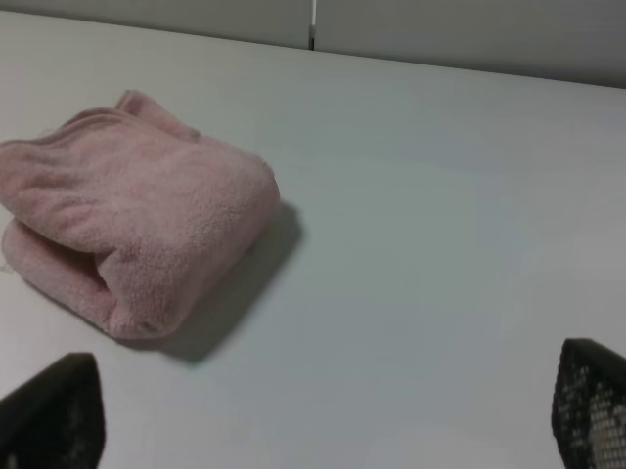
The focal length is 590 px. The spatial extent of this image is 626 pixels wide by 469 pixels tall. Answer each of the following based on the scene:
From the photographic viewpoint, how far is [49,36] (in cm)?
68.3

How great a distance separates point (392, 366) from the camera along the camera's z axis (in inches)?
16.16

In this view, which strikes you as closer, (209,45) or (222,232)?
(222,232)

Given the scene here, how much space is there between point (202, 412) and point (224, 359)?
0.129 feet

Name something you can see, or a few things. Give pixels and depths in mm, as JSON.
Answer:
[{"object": "pink towel", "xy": [138, 245], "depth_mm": 373}]

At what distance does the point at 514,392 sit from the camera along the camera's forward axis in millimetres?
401

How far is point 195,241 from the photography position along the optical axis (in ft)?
1.280

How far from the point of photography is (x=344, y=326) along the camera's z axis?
431mm

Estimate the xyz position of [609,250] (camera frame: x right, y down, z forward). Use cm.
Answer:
(24.4, 1.3, 49.9)

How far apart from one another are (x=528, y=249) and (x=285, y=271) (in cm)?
20.2

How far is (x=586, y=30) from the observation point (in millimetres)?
677

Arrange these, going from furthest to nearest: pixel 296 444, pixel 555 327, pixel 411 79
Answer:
pixel 411 79 > pixel 555 327 > pixel 296 444

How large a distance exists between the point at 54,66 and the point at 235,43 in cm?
20.2

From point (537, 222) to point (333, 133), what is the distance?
20.5cm

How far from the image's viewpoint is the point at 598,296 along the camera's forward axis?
464mm

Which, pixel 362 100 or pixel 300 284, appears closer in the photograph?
pixel 300 284

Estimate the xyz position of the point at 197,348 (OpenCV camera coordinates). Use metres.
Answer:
(-0.082, 0.078, 0.412)

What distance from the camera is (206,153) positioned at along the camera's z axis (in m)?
0.451
